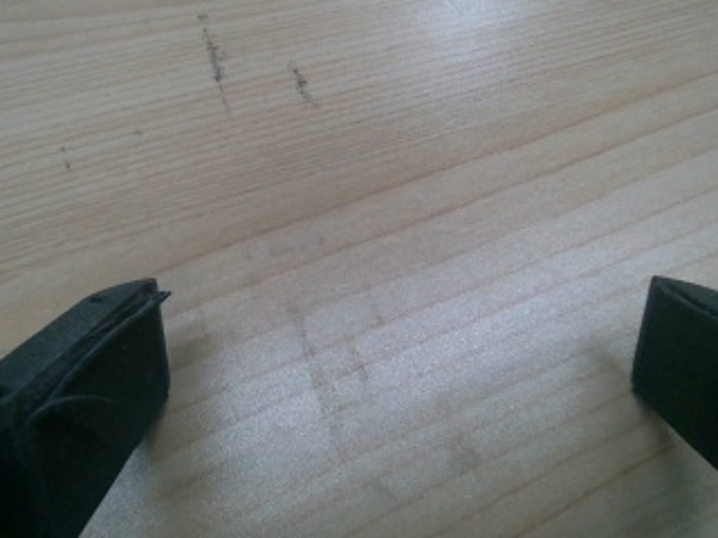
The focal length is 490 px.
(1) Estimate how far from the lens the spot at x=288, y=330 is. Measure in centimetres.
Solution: 10.3 centimetres
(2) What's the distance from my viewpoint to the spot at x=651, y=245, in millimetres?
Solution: 115 millimetres
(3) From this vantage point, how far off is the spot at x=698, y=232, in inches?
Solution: 4.6 inches
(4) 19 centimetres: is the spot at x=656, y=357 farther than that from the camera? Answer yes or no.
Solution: No
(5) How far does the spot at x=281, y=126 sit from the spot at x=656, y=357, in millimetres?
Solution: 98 millimetres
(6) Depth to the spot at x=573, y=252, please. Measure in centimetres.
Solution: 11.3 centimetres
